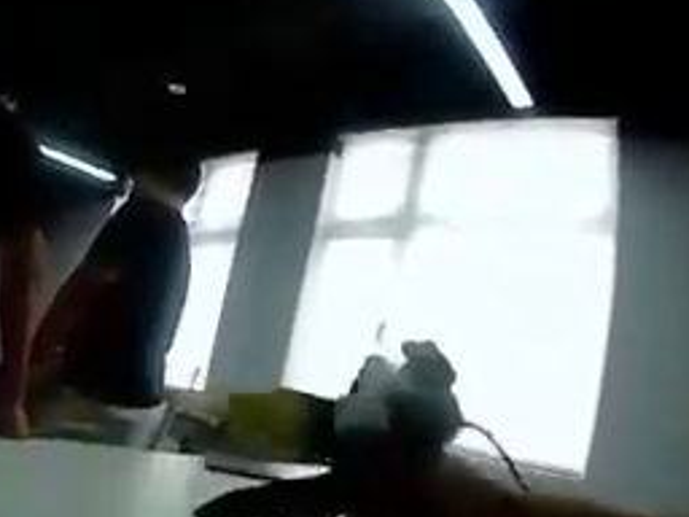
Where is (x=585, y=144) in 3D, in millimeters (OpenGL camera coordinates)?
(1222, 656, -2745)

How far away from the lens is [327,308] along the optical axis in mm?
3313

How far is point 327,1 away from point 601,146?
1565mm

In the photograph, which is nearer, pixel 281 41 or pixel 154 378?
pixel 154 378

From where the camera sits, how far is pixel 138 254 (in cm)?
153.1

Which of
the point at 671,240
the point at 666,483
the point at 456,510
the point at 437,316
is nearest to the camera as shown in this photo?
the point at 456,510

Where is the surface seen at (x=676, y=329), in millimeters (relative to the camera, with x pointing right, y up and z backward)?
(1447, -212, -2182)

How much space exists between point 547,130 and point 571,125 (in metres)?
0.141

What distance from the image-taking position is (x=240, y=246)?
12.696 ft

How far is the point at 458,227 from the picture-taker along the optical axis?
3000mm

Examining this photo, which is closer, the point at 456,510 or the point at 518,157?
the point at 456,510

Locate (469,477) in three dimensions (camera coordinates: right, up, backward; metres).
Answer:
(0.086, -0.144, -0.357)

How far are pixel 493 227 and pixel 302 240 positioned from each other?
1.217 metres

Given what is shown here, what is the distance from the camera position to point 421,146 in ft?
10.953

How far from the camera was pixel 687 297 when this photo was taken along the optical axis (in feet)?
7.229

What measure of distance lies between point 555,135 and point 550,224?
1.720 feet

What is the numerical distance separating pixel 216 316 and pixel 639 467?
2.781 metres

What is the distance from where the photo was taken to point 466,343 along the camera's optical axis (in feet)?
9.014

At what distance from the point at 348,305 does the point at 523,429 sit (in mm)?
1234

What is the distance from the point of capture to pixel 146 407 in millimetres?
1502

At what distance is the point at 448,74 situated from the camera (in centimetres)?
329.0

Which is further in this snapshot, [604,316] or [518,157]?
[518,157]

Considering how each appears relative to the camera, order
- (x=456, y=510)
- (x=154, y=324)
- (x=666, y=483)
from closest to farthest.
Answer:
1. (x=456, y=510)
2. (x=154, y=324)
3. (x=666, y=483)
